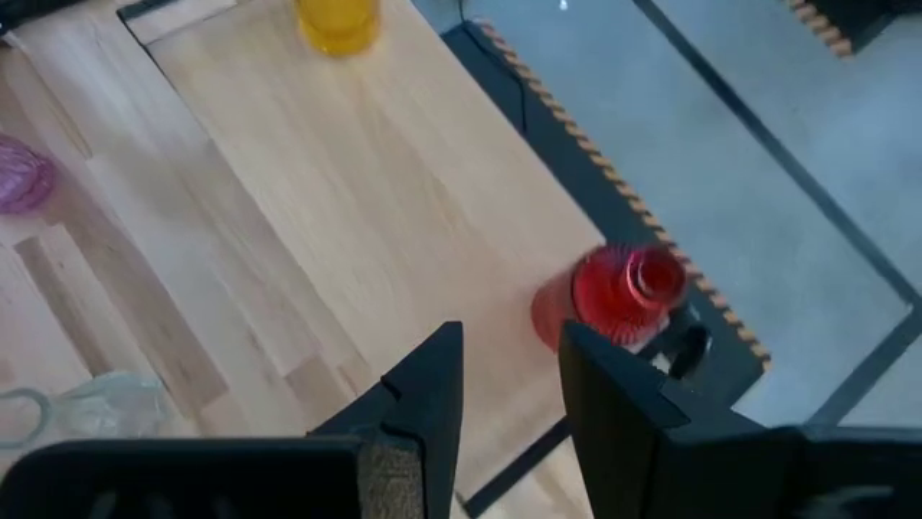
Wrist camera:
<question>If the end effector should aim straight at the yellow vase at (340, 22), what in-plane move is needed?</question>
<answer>left by 106 mm / up by 99 mm</answer>
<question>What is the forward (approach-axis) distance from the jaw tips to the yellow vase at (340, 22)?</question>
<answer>approx. 280 mm</answer>
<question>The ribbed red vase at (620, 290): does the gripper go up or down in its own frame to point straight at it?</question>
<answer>down</answer>
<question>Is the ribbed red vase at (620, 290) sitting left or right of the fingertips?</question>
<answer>right</answer>
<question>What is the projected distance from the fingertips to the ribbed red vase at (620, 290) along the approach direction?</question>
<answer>approx. 115 mm</answer>
